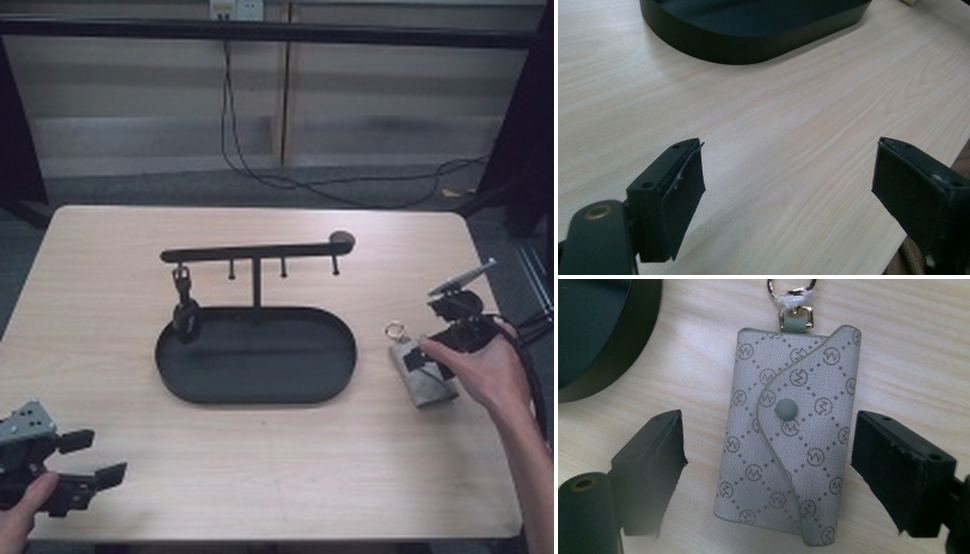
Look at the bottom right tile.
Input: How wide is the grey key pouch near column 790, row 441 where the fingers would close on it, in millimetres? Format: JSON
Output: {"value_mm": 61}
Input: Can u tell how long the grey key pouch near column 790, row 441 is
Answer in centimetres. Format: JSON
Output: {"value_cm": 10.0}
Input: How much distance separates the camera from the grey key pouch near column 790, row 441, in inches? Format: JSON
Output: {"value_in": 4.8}
